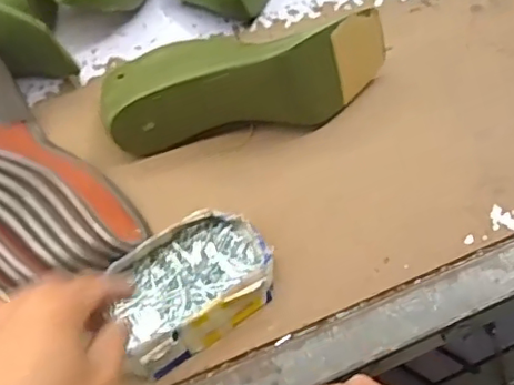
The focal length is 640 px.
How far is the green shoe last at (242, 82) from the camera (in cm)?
50.9
